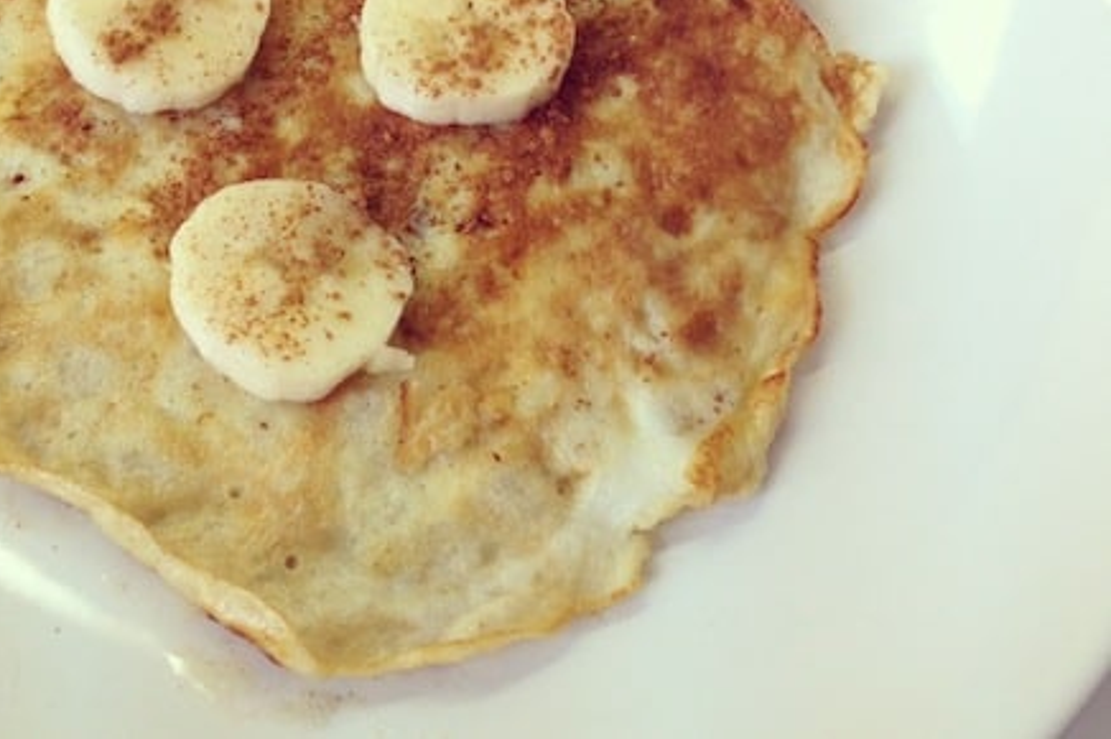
Query: Determine the physical width of the banana slice near (x=289, y=289). (in cm)
Result: 3.3 cm
Query: Estimate the distance between the camera and the banana slice near (x=289, y=289). (in cm)
Result: 30.3 cm
